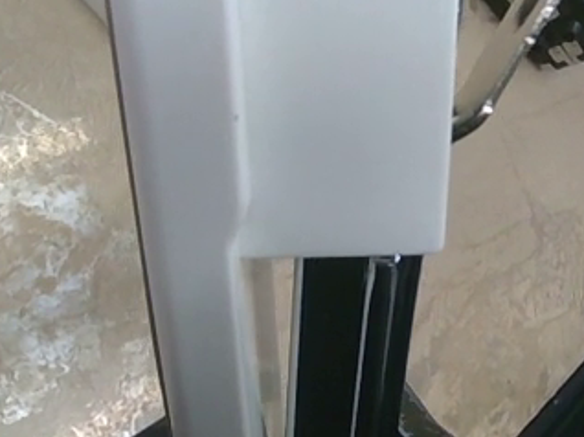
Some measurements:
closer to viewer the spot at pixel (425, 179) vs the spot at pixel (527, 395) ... The spot at pixel (425, 179).
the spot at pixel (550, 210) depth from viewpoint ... 511 mm.
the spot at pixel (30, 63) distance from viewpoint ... 294 mm.
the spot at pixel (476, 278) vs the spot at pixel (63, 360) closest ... The spot at pixel (63, 360).
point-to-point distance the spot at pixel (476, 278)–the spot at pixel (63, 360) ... 264 mm.
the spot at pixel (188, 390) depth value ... 64 mm.
